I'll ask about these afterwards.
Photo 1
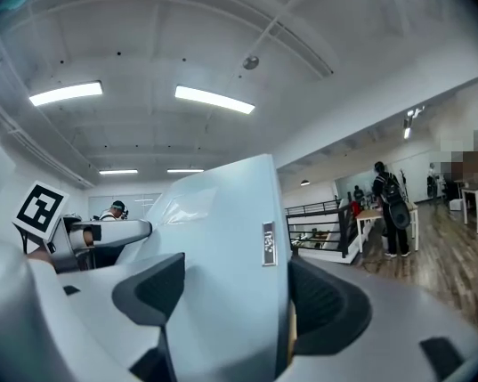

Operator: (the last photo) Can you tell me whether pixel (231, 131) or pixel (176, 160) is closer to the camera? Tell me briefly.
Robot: Looks like pixel (231, 131).
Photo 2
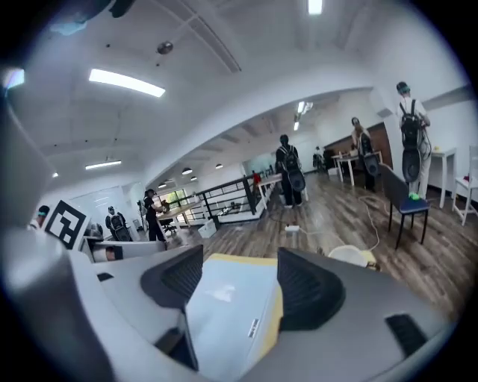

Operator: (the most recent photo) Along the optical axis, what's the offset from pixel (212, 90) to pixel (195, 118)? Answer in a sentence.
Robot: The gap is 0.38 meters.
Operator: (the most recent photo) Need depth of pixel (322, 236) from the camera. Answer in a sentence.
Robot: It's about 1.28 meters away.
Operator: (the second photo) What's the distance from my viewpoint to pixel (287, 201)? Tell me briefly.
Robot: About 2.65 meters.
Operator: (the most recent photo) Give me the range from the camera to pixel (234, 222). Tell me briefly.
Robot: 2.86 meters.
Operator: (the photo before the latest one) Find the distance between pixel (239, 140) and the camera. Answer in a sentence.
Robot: It's 4.67 meters away.
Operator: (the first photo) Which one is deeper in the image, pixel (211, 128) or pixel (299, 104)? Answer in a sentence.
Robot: That's pixel (211, 128).
